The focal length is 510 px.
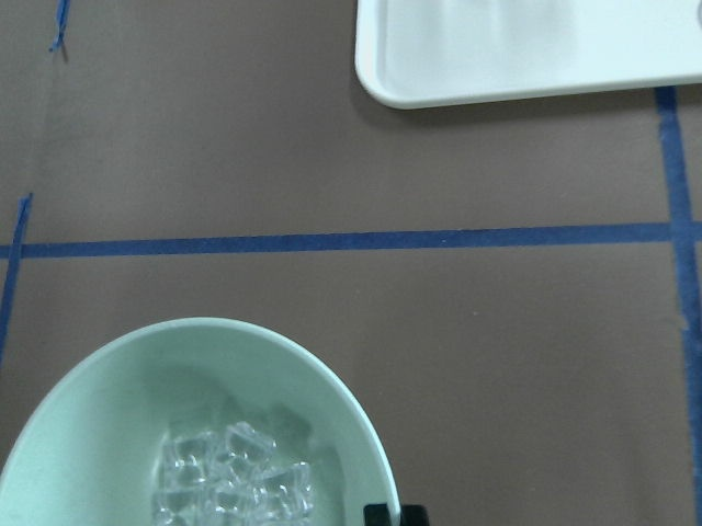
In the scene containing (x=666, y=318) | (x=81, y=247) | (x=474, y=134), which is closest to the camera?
(x=666, y=318)

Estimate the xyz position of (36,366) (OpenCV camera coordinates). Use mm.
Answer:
(-203, 68, 326)

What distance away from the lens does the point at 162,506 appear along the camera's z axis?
0.22 m

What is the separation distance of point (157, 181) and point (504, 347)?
24.1cm

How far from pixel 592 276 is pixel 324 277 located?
141 millimetres

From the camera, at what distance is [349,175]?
302 mm

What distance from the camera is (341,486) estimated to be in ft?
0.68

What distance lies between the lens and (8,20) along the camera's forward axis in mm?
411

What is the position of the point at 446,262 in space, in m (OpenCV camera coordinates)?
(0.051, 0.001, 0.274)

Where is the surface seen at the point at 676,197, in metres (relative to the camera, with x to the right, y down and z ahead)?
(0.162, -0.032, 0.253)

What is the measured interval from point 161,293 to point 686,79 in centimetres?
31.6

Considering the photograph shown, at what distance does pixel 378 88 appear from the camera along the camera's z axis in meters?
0.30

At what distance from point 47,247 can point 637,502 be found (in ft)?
1.23

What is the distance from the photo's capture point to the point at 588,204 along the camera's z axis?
264 millimetres

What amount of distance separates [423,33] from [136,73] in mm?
205

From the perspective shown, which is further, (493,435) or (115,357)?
(493,435)

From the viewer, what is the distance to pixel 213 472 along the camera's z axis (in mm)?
221

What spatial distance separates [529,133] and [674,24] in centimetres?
9.5

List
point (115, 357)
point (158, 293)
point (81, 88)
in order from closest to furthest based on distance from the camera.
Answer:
point (115, 357)
point (158, 293)
point (81, 88)

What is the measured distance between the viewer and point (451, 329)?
26.5 cm

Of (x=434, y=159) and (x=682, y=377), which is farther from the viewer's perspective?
(x=434, y=159)

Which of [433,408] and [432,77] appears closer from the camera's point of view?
[433,408]

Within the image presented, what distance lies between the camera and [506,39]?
294mm
